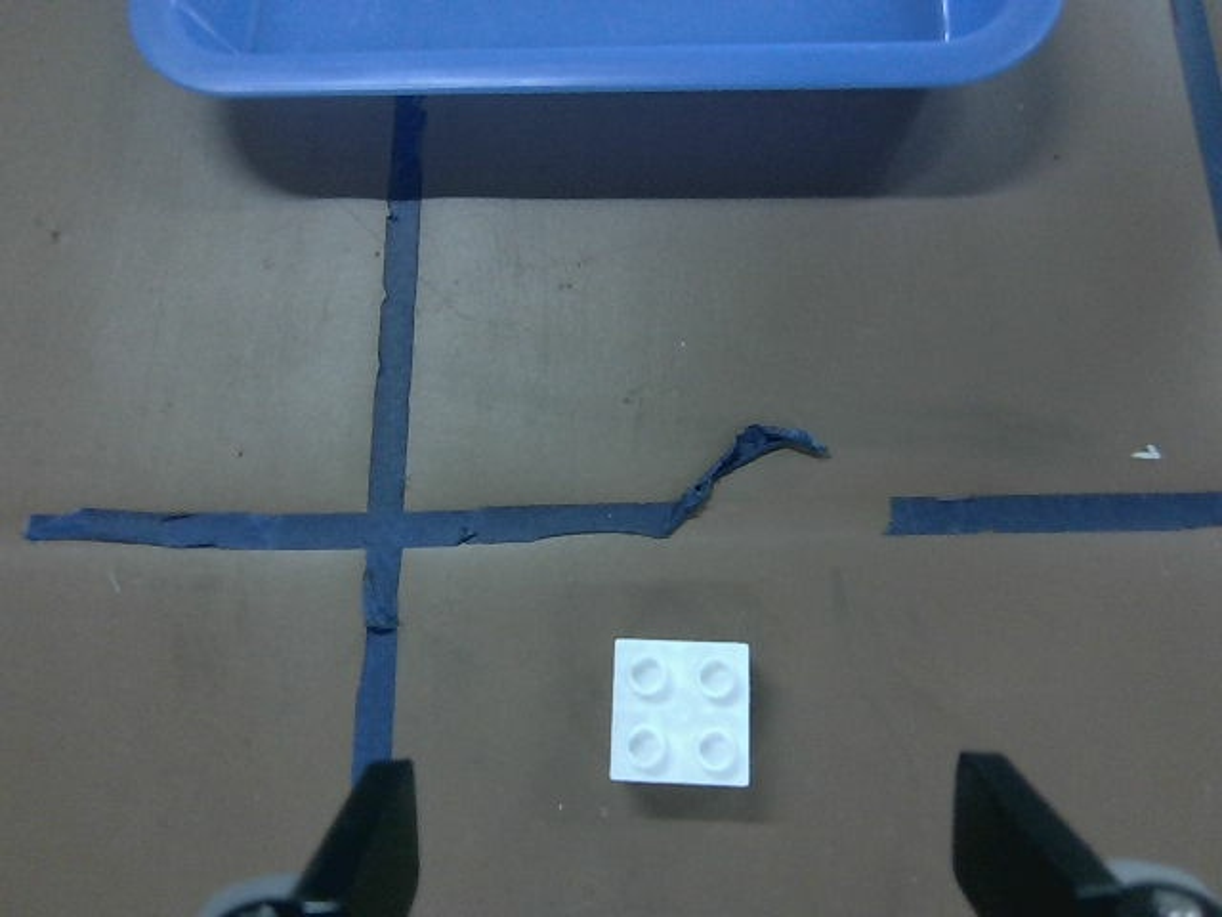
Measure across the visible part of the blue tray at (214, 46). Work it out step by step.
Physical span ≈ 24.3 cm
Opposite edges: (142, 47), (1035, 47)
Span in pixels = 1035 − 142 = 893 px
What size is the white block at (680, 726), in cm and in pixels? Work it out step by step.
Physical span ≈ 3.1 cm
Opposite edges: (679, 782), (684, 643)
Span in pixels = √((684 − 679)² + (782 − 643)²) = 139 px
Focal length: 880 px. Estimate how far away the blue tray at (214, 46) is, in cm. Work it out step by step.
Depth = focal length × physical span ÷ span in pixels = 880 × 24.3 ÷ 893 = 23.9 cm
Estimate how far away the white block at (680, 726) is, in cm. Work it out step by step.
Depth = focal length × physical span ÷ span in pixels = 880 × 3.1 ÷ 139 = 19.6 cm
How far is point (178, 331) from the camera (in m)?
0.260
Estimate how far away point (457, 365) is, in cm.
25.1
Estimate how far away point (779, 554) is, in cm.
23.1
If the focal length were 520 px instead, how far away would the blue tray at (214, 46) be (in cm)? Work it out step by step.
Depth = focal length × physical span ÷ span in pixels = 520 × 24.3 ÷ 893 = 14.2 cm
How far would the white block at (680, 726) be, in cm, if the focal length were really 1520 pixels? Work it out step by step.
Depth = focal length × physical span ÷ span in pixels = 1520 × 3.1 ÷ 139 = 33.9 cm
